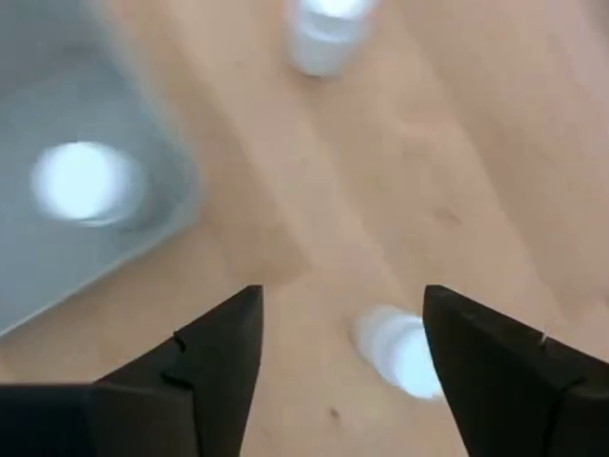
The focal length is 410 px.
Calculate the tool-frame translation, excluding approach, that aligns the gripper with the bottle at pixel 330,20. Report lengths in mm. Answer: Shift 4 mm to the right and 83 mm up.
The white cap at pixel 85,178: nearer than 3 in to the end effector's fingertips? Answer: no
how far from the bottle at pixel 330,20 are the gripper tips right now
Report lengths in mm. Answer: The gap is 163 mm.
